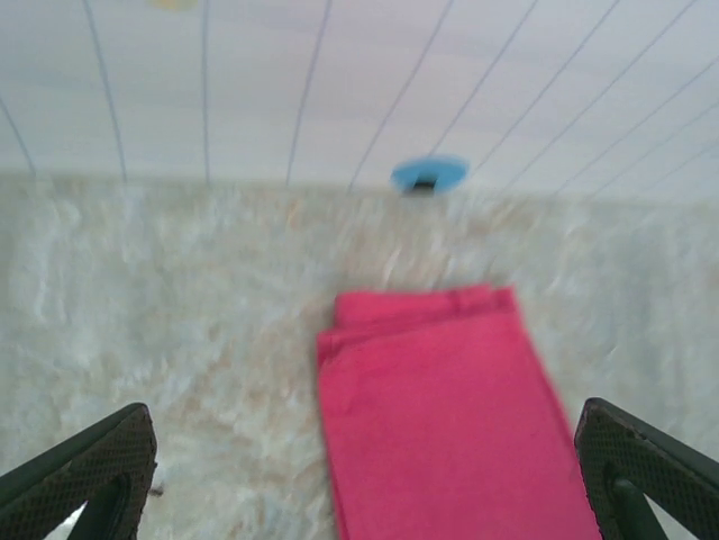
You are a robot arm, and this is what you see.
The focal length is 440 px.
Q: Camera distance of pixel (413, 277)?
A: 18.0in
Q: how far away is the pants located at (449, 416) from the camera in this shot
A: 15.5in
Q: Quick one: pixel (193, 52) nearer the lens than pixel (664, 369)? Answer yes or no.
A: yes
